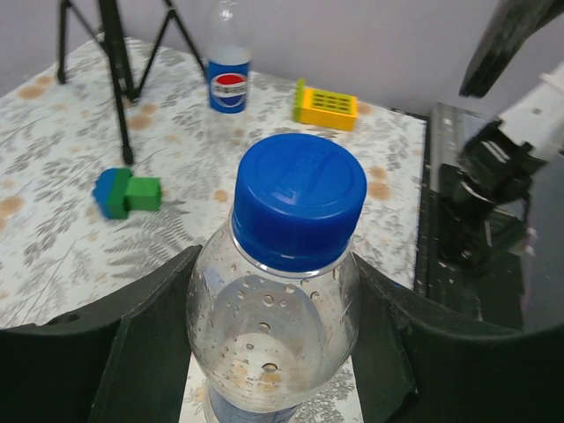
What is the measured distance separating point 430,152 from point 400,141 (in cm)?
5.6

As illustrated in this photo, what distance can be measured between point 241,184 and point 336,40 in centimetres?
68.9

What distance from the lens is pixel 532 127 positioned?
379 mm

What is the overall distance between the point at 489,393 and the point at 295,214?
0.141ft

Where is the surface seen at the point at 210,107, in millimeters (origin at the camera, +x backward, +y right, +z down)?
(-514, -97, -159)

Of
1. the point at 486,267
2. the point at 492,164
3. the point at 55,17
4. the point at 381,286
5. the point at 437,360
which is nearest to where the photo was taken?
the point at 437,360

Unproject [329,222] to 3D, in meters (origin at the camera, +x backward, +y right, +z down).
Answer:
(-0.071, 0.011, 0.002)

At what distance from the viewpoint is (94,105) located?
586mm

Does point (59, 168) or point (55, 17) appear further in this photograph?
point (55, 17)

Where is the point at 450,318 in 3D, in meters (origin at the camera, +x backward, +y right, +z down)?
(-0.077, 0.040, 0.023)

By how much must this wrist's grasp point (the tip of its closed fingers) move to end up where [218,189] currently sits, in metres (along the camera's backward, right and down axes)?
(-0.351, -0.081, -0.055)

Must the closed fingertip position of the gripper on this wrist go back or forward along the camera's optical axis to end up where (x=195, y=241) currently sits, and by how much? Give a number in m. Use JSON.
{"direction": "forward", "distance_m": 0.292}

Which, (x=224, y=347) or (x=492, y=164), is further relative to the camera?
(x=492, y=164)

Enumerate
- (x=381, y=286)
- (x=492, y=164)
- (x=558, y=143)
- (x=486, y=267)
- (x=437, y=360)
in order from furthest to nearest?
(x=486, y=267) → (x=492, y=164) → (x=558, y=143) → (x=381, y=286) → (x=437, y=360)

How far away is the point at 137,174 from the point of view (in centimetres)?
50.2

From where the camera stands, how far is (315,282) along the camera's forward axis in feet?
0.302

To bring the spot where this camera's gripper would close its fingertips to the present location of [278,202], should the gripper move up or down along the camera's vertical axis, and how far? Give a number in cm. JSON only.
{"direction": "up", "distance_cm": 2.1}

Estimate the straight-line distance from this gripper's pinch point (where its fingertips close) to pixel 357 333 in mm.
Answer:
50

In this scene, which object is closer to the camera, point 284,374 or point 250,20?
point 284,374

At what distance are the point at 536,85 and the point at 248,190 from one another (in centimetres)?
77.5

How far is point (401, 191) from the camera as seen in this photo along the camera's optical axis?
54.2 cm

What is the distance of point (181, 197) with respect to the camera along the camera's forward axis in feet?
1.586

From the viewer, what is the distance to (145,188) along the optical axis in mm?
445

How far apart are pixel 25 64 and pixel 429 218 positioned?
0.749 m

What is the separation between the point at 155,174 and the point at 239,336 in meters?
0.450

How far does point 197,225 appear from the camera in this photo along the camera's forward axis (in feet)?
1.503

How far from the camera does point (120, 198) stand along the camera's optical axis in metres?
0.431
